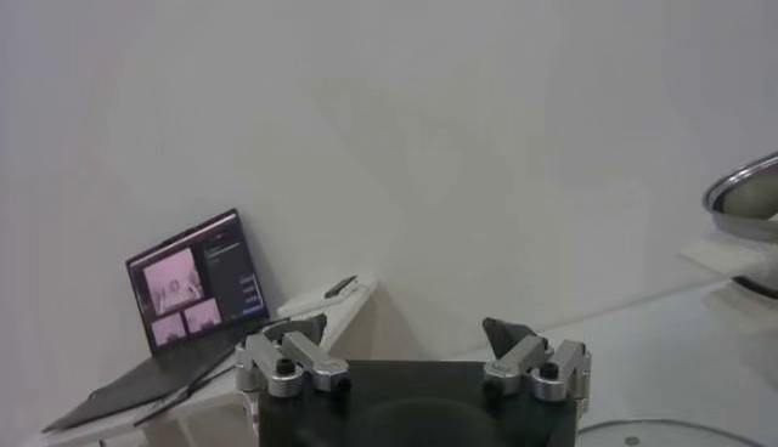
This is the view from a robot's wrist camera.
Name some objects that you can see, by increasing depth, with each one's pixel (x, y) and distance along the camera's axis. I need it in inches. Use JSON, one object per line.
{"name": "silver metal pot", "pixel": [743, 203], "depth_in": 17.2}
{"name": "black laptop", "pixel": [197, 292], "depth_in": 35.6}

